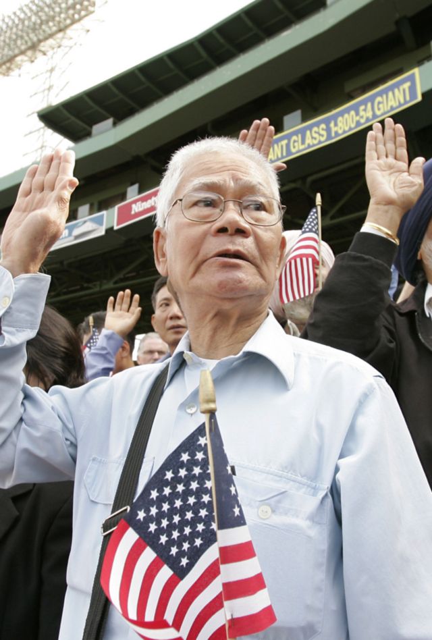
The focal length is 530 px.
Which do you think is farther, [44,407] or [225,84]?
[225,84]

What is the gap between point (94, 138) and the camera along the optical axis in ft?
61.2

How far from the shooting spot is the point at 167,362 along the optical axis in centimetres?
155

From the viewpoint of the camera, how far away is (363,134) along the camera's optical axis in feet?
36.0

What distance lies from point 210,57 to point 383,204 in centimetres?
1909

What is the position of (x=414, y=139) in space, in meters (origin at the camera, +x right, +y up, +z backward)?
(4.47, 4.08, -11.94)

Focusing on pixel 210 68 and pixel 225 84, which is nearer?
pixel 225 84

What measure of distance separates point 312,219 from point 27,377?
90.2 inches

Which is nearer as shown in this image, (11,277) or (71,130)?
(11,277)

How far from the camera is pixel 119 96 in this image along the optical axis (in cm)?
2088

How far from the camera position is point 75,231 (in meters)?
15.9

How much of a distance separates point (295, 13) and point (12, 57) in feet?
58.8

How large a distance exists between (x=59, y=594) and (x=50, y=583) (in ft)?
0.15

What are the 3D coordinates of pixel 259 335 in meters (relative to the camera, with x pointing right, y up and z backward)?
(0.11, -0.04, -1.37)

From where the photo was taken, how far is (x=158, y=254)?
1.83 m

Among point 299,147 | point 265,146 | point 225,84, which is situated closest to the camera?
point 265,146

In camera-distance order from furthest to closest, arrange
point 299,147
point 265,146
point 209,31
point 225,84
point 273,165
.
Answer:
1. point 209,31
2. point 225,84
3. point 299,147
4. point 265,146
5. point 273,165

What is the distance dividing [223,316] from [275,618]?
0.86 m

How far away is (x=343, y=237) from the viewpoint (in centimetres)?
1584

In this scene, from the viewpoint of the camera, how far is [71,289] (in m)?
21.9

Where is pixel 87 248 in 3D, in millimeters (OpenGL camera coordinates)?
(-4178, 2314, -17172)

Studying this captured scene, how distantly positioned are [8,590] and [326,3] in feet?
60.6

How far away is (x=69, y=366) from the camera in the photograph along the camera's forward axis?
7.18 ft
